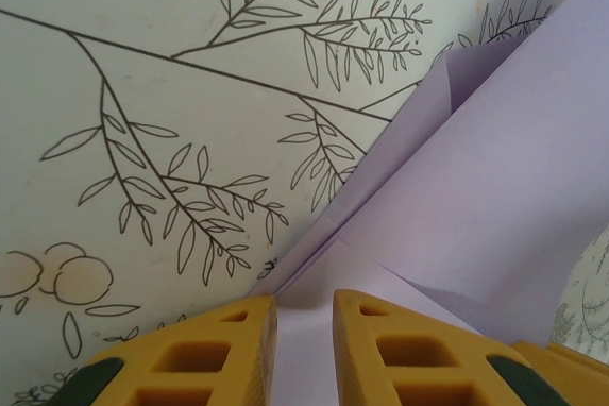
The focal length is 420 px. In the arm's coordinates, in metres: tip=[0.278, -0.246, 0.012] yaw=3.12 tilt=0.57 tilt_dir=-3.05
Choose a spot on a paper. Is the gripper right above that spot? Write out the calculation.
Paper: at (304, 376)
Where the gripper would land: (293, 302)
Gap right in the image ≈ 0.003 m
Gap up in the image ≈ -0.026 m
Image right, in the arm's axes = (cos(yaw), sin(yaw)) = (cos(3.12), sin(3.12)) = (-1.000, 0.022)
Image up, in the arm's axes = (-sin(yaw), cos(yaw)) = (-0.022, -1.000)
Move = gap right × image right + gap up × image up = 0.003 × (-1.000, 0.022) + (-0.026) × (-0.022, -1.000) = (-0.002, 0.026) m
New position = tip + move = (0.278, -0.246) + (-0.002, 0.026) = (0.276, -0.220) m
Distance to move = √((-0.002)² + 0.026²) = 0.026 m
Lined up (within 0.02 m)? 0.026 ≥ 0.02, so no
